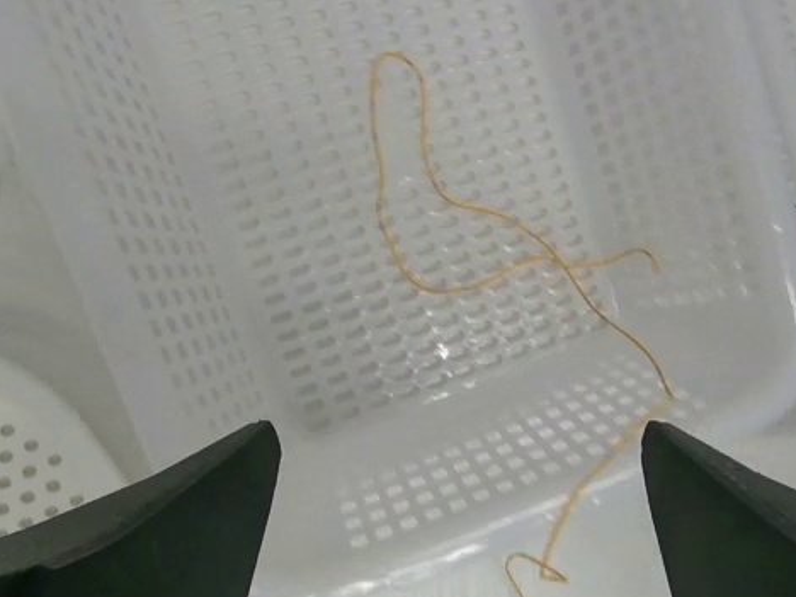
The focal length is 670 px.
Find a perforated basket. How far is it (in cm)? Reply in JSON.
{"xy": [182, 79], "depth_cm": 31.2}
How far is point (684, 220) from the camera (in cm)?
31.2
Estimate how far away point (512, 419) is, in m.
0.316
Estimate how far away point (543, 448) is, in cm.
28.5
